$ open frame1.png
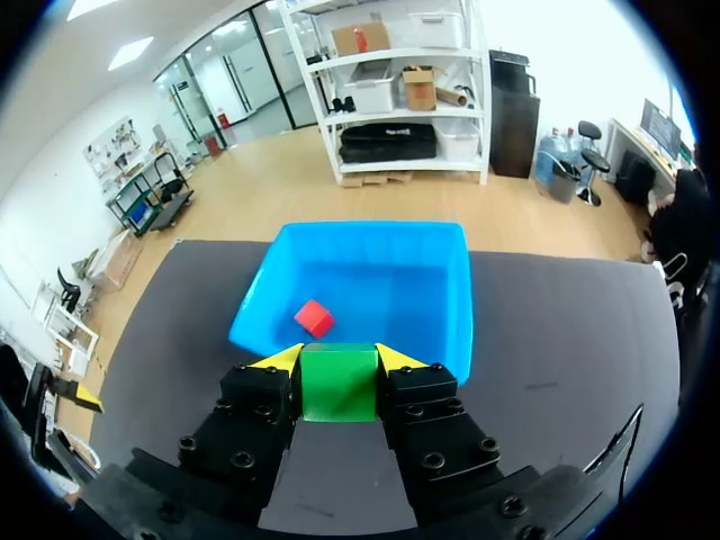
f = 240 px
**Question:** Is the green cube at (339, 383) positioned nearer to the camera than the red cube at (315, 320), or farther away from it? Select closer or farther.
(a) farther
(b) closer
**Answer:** b

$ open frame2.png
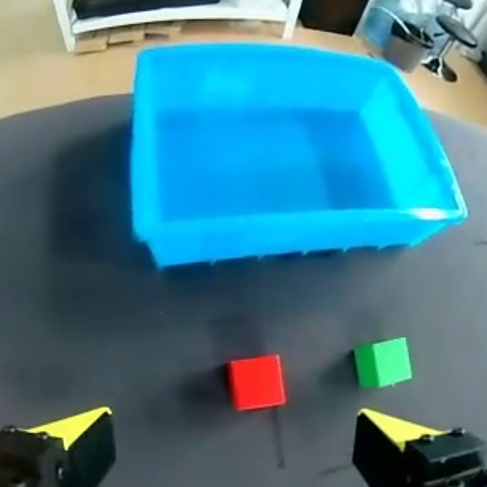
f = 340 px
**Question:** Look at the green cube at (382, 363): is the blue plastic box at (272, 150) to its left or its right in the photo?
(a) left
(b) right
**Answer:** a

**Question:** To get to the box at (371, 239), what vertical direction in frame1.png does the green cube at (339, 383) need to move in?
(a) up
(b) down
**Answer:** a

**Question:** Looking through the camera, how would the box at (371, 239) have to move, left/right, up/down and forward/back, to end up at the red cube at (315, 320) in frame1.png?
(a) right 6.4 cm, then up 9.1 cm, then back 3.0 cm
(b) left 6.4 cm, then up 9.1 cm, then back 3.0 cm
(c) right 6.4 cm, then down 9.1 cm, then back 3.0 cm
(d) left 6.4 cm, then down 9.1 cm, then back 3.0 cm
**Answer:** d

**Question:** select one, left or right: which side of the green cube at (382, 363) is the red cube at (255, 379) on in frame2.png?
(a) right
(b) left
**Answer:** b

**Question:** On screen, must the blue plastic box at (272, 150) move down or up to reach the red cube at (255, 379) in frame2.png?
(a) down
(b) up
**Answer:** a

